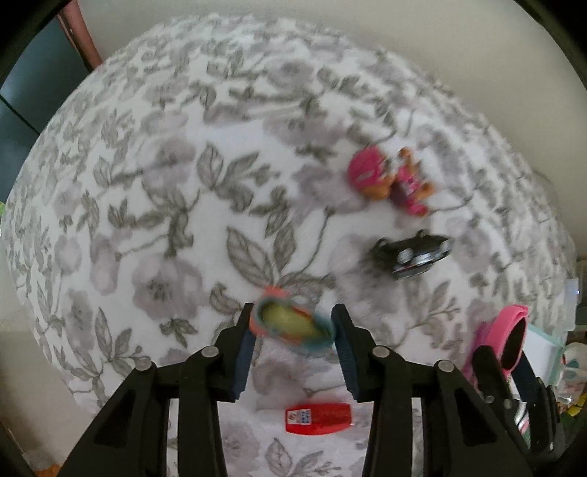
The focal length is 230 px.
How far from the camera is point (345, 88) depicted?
0.211 meters

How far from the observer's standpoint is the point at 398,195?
17.1 cm

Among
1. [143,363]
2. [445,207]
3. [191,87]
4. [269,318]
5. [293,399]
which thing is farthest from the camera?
[191,87]

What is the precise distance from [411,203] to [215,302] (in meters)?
0.179

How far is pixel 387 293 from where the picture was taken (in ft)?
0.561

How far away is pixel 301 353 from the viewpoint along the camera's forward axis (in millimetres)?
160

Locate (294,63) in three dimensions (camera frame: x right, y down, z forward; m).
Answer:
(0.002, -0.247, 0.218)

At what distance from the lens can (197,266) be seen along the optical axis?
0.547 feet

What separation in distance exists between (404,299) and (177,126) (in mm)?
280

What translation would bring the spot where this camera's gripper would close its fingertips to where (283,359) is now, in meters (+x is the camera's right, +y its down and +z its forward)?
(-0.007, 0.047, 0.028)

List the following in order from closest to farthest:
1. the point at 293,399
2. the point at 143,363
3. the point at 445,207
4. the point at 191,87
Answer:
the point at 143,363, the point at 293,399, the point at 445,207, the point at 191,87

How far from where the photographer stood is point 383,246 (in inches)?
6.43

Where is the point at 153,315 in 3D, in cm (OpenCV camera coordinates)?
(-11.5, 5.3, 15.7)

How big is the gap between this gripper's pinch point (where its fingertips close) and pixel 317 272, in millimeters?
49

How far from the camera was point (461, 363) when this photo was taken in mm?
161

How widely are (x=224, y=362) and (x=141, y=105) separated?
1.041 feet

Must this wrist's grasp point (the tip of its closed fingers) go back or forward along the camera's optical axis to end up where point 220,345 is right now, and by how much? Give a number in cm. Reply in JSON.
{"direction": "back", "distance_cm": 5.1}

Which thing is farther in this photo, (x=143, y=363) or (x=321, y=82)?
(x=321, y=82)

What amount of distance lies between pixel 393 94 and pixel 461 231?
188 mm

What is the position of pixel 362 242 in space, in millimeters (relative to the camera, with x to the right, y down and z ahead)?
(57, -8, 178)

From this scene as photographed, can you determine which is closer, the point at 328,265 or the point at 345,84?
the point at 328,265

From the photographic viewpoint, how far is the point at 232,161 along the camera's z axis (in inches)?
7.19

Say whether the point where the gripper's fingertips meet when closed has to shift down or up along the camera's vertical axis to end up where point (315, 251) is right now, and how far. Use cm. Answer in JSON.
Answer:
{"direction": "up", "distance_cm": 3.5}

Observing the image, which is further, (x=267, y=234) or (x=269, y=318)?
(x=267, y=234)

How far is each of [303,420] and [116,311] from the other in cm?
18.4

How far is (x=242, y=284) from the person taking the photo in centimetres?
16.7

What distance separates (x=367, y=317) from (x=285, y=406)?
9.8 cm
